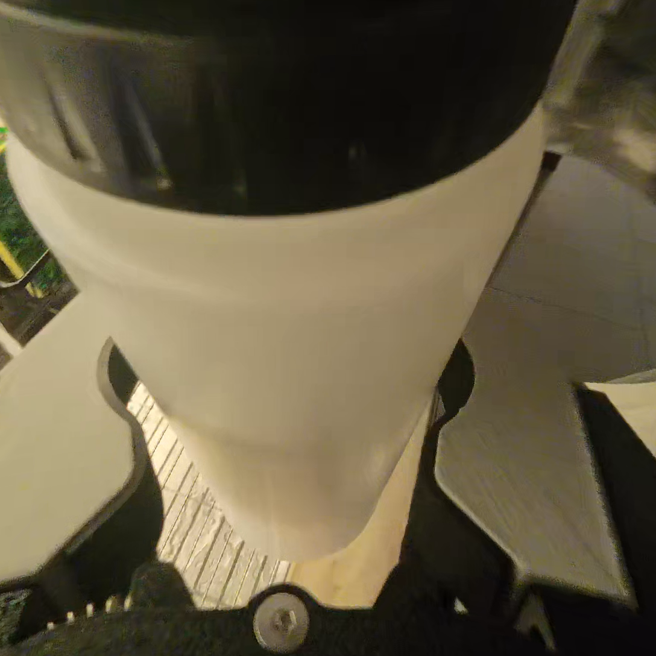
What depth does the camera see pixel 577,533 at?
68 millimetres
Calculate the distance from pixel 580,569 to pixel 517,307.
1694 millimetres
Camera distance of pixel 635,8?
175 millimetres
